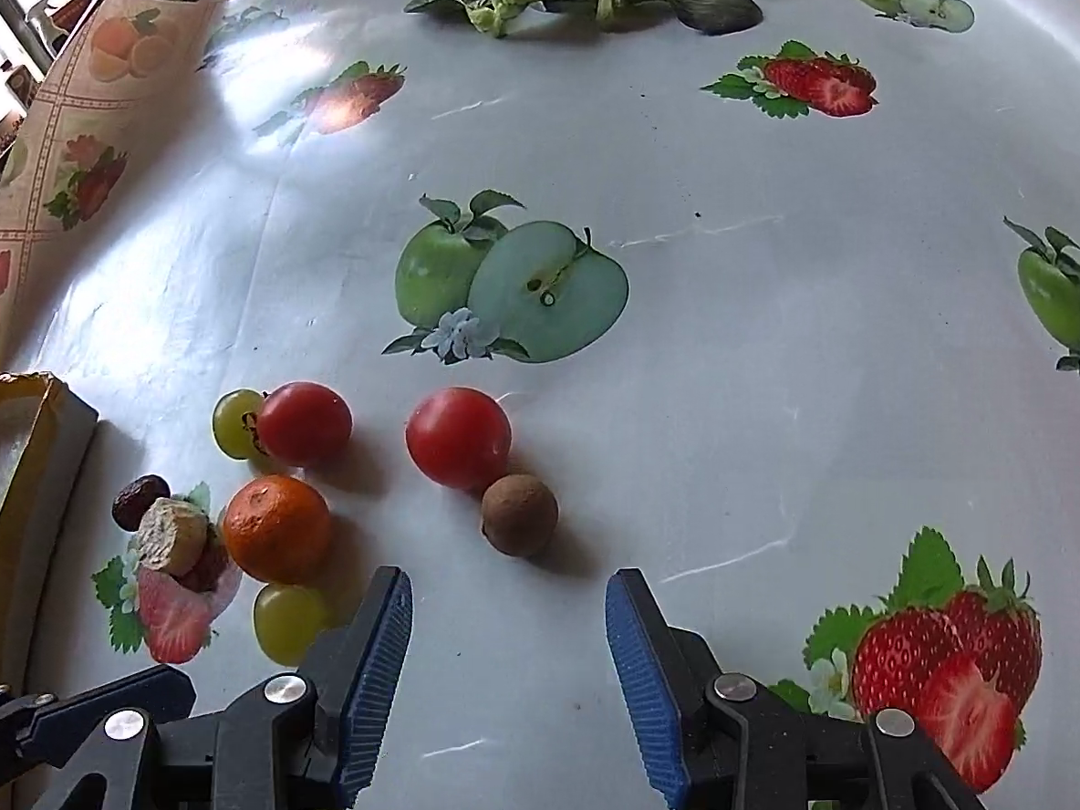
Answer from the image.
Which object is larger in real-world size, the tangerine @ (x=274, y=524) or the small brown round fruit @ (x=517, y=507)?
tangerine
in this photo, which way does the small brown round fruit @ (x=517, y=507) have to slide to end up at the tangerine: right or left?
left
